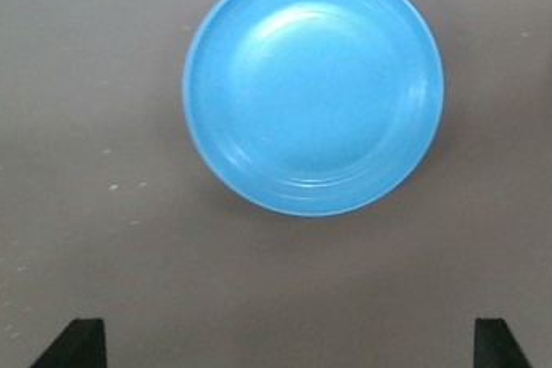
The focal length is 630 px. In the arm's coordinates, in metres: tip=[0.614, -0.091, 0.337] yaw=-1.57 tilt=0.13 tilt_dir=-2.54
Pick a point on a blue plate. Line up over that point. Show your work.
Blue plate: at (314, 81)
Going straight down, the gripper lands at: (287, 90)
Offset right in the picture ≈ 0.022 m
Offset up in the picture ≈ 0.007 m
Picture right, in the arm's axes = (cos(yaw), sin(yaw)) = (cos(-1.57), sin(-1.57)) = (0.001, -1.000)
Picture up, in the arm's axes = (-sin(yaw), cos(yaw)) = (1.000, 0.001)
Move = offset right × picture right + offset up × picture up = 0.022 × (0.001, -1.000) + 0.007 × (1.000, 0.001) = (0.007, -0.022) m
New position = tip + move = (0.614, -0.091) + (0.007, -0.022) = (0.621, -0.113) m
Distance to move = √(0.007² + (-0.022)²) = 0.023 m
Lined up before the move (within 0.02 m)? 0.023 ≥ 0.02, so no
